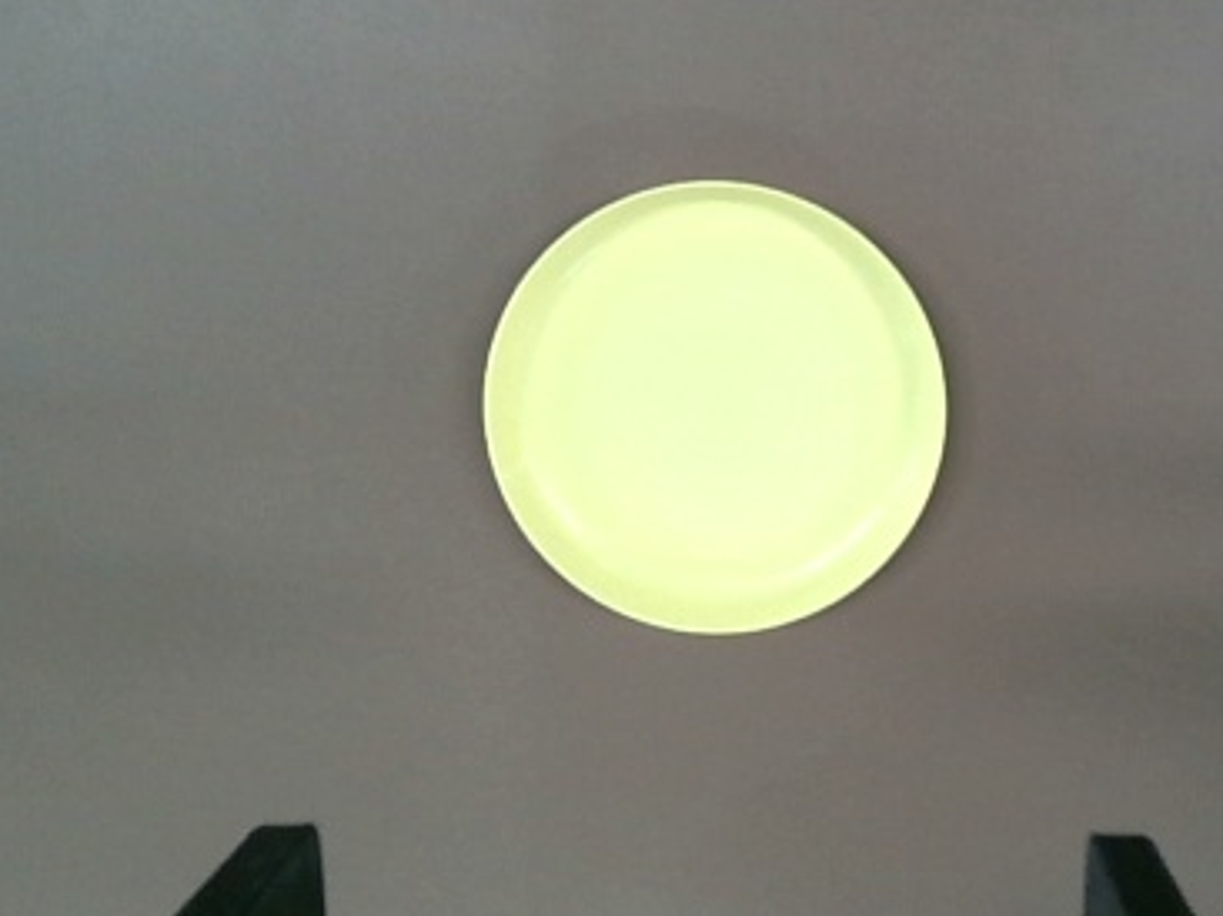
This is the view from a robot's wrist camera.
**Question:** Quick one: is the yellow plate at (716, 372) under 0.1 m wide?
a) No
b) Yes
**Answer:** a

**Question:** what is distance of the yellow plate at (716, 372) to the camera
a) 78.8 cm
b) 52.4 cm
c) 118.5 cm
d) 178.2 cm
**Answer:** b

